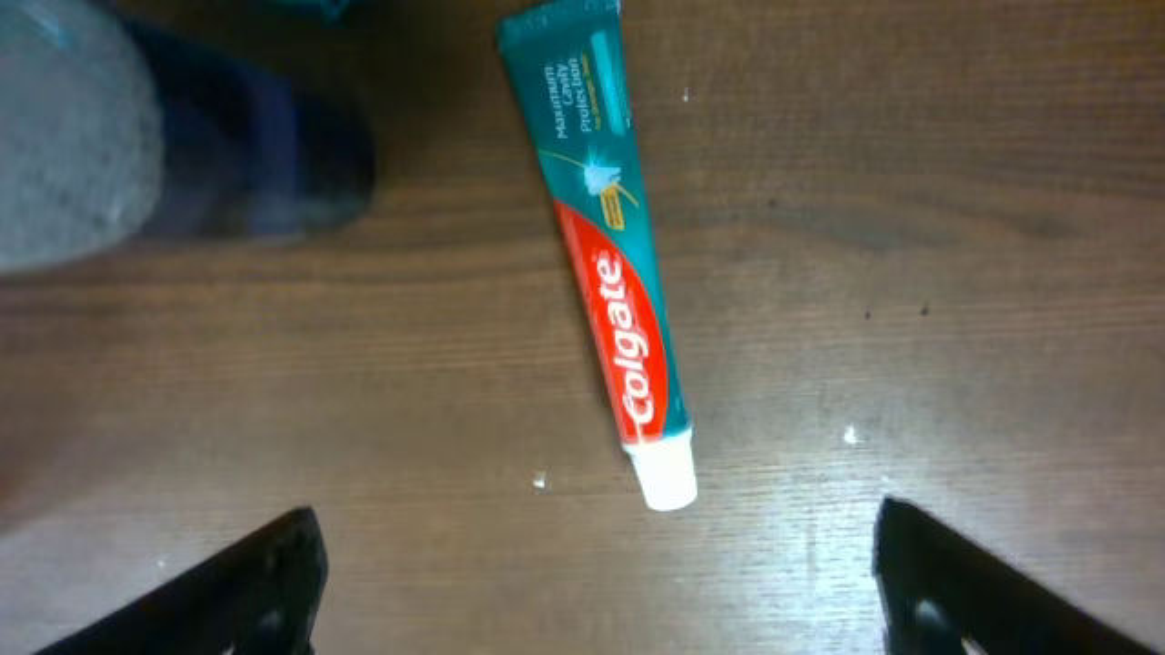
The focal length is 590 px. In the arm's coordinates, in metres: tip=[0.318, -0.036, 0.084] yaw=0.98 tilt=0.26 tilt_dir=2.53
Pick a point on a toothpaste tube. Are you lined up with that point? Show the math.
Toothpaste tube: pixel (559, 42)
Where the gripper would land: (577, 386)
Error right in the image ≈ -0.004 m
Error up in the image ≈ 0.098 m
Image right, in the arm's axes = (cos(yaw), sin(yaw)) = (cos(0.98), sin(0.98)) = (0.557, 0.830)
Image up, in the arm's axes = (-sin(yaw), cos(yaw)) = (-0.830, 0.557)
Move = error right × image right + error up × image up = -0.004 × (0.557, 0.830) + 0.098 × (-0.830, 0.557) = (-0.084, 0.051) m
New position = tip + move = (0.318, -0.036) + (-0.084, 0.051) = (0.234, 0.015) m
Distance to move = √((-0.084)² + 0.051²) = 0.098 m
Lined up (within 0.02 m)? 0.098 ≥ 0.02, so no
